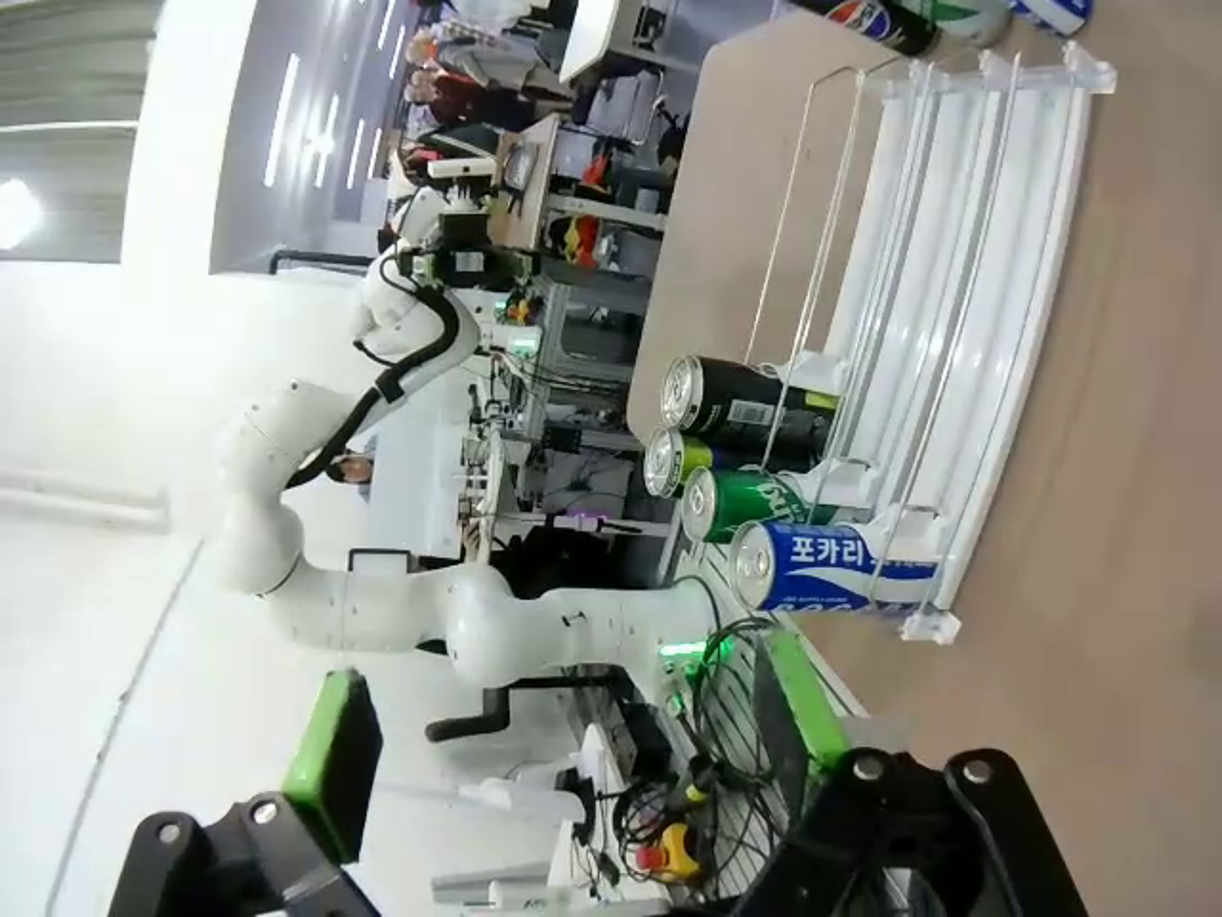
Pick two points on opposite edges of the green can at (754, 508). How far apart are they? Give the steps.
Actual size: about 8.6 cm
Edge pixels: (682, 504), (806, 511)
Size in pixels = sqrt((806 - 682)^2 + (511 - 504)^2) = 124 px
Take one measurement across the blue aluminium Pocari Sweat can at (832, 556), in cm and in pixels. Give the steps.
Actual size: about 5.0 cm
Edge pixels: (831, 610), (834, 526)
Size in pixels = sqrt((834 - 831)^2 + (610 - 526)^2) = 84 px
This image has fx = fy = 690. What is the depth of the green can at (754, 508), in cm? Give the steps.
Depth = focal length * actual size / size in pixels = 690 * 8.6 / 124 = 47.9 cm
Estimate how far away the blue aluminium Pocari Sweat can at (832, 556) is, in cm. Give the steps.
Depth = focal length * actual size / size in pixels = 690 * 5.0 / 84 = 41.1 cm
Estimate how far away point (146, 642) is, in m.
2.963
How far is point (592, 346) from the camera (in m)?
2.876
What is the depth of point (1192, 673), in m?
0.237
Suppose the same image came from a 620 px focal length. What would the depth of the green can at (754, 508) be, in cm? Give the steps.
Depth = focal length * actual size / size in pixels = 620 * 8.6 / 124 = 43.0 cm
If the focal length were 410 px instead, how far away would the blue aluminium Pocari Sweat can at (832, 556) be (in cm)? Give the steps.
Depth = focal length * actual size / size in pixels = 410 * 5.0 / 84 = 24.4 cm
